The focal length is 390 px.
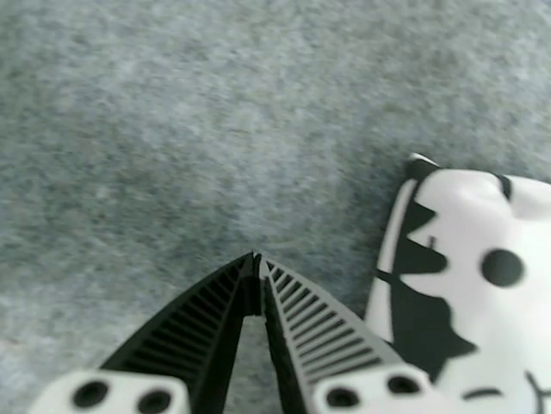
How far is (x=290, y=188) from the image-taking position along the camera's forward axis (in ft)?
0.421

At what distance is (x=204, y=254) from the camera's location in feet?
0.417

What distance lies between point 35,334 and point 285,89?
0.366ft

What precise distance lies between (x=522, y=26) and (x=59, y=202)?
161mm

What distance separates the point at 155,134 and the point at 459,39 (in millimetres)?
104

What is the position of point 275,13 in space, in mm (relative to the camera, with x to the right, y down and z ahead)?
(2, -60, 124)

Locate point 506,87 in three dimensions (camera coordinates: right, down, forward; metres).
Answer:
(0.080, -0.039, 0.131)

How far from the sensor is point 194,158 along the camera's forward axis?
0.124 m

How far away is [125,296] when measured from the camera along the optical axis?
12.6 centimetres

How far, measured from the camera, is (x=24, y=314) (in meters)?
0.124

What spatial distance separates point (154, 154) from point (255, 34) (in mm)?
50

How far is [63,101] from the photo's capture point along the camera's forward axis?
120 millimetres

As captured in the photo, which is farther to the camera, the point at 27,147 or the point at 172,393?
the point at 27,147

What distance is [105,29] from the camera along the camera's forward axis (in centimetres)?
11.9

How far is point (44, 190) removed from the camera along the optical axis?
12.2 cm

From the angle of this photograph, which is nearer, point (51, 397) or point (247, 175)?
point (51, 397)

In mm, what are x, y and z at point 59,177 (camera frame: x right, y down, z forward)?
(-65, -8, 122)

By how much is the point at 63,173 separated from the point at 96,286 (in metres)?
0.037

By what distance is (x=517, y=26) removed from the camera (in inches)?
5.10

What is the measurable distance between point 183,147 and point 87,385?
0.240 feet

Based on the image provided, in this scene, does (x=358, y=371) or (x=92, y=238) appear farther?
(x=92, y=238)
